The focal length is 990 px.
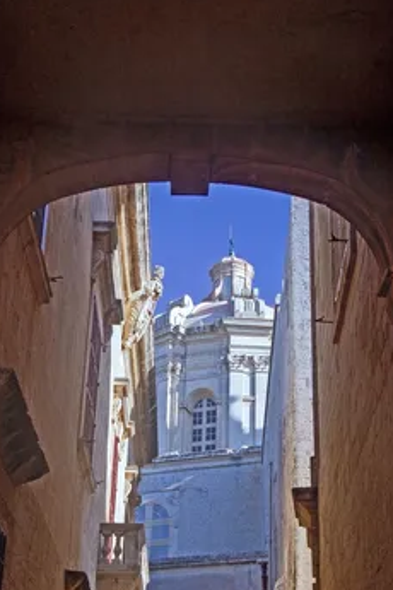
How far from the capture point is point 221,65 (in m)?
5.87

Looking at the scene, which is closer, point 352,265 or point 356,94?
point 356,94

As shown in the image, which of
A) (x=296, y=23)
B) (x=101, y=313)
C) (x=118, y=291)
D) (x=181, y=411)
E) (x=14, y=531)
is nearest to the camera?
(x=296, y=23)

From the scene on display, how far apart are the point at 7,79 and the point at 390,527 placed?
349cm

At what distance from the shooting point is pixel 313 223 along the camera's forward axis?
1243 cm

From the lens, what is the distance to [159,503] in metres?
38.1

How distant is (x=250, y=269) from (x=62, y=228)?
4621 cm

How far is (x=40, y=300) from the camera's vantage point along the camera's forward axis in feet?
25.9

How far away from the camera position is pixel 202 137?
247 inches

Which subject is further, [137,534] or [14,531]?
[137,534]

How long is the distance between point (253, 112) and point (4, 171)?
156 cm

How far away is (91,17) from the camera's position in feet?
18.3

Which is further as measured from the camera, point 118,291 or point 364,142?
point 118,291

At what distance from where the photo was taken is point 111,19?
558cm

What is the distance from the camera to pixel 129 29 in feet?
18.4

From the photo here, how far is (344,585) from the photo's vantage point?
800cm

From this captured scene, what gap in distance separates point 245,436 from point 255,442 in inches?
19.7

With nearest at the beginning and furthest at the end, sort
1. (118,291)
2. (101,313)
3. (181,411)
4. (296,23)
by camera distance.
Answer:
(296,23) < (101,313) < (118,291) < (181,411)

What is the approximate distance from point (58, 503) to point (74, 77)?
4.45 meters

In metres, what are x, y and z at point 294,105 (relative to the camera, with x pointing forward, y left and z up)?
(6.21, -0.60, 1.14)

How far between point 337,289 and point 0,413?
4193mm

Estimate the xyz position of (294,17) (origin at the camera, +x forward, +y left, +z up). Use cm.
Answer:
(556, -53, 147)

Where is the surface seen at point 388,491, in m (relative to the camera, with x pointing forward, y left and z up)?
(5.95, -1.18, -1.20)
